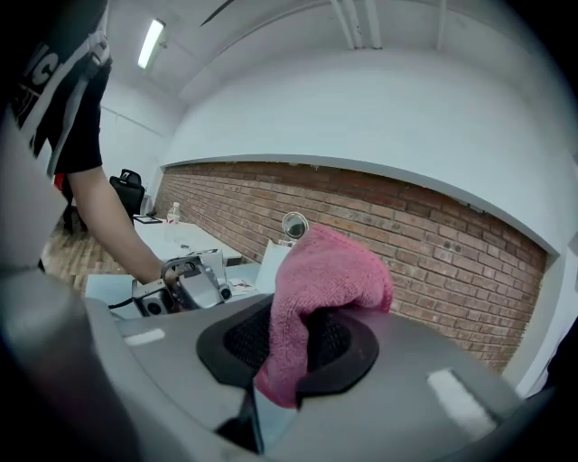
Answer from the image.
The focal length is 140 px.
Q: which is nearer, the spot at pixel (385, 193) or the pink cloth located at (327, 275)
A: the pink cloth located at (327, 275)
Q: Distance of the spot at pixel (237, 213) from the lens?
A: roughly 98.9 centimeters
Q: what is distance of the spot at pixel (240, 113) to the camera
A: roughly 100.0 centimeters
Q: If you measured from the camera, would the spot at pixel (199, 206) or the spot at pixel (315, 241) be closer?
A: the spot at pixel (315, 241)
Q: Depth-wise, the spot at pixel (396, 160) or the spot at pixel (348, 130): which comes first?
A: the spot at pixel (396, 160)
